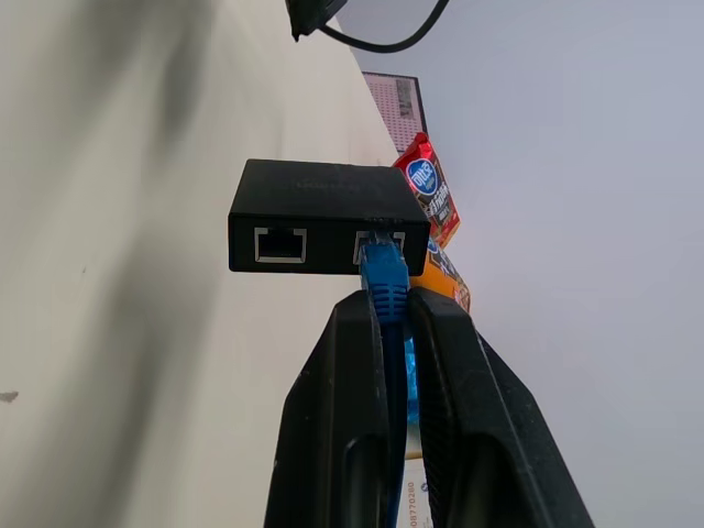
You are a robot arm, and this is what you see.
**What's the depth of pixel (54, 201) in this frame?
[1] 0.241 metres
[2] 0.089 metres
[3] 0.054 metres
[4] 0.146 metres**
4

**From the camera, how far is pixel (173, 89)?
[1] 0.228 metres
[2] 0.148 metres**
1

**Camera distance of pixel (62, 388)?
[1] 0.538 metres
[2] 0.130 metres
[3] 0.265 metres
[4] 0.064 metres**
2

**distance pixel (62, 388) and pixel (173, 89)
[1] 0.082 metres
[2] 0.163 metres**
2

